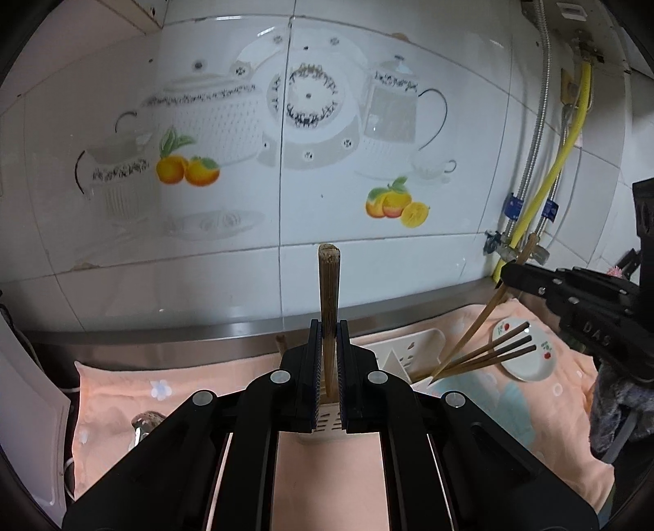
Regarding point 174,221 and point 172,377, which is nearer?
point 174,221

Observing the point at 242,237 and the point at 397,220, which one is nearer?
the point at 242,237

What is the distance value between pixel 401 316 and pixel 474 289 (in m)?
0.18

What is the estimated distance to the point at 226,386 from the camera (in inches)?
12.16

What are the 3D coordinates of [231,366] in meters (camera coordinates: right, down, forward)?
(-0.137, 0.143, 0.312)

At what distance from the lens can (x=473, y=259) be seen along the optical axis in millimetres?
419

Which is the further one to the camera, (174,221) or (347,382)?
(174,221)

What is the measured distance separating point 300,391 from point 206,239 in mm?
220

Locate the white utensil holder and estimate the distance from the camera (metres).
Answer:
[413, 351], 0.314 metres

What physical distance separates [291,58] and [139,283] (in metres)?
0.30

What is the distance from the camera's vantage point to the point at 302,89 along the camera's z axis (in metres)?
0.19

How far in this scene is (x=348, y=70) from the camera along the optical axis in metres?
0.19

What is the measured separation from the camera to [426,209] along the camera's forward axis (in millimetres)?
318

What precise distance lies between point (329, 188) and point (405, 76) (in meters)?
0.16

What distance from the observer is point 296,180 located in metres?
0.24

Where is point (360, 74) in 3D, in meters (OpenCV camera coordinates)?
(0.031, -0.189, 0.199)

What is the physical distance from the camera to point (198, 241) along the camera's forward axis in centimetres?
24.4

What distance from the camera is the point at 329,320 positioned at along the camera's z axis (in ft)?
0.38
